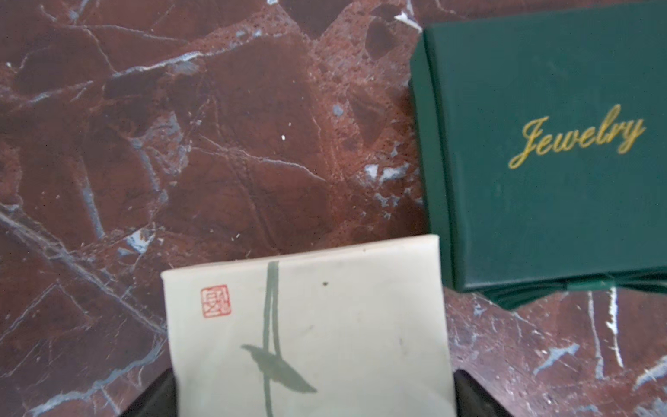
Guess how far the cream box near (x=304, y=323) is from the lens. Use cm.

8.6 cm

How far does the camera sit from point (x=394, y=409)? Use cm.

8.4 cm

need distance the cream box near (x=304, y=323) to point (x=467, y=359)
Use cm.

8.2 cm

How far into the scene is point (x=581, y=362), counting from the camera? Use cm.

12.5 cm

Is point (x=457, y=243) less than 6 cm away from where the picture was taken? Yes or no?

no

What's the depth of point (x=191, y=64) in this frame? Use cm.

13.6 cm

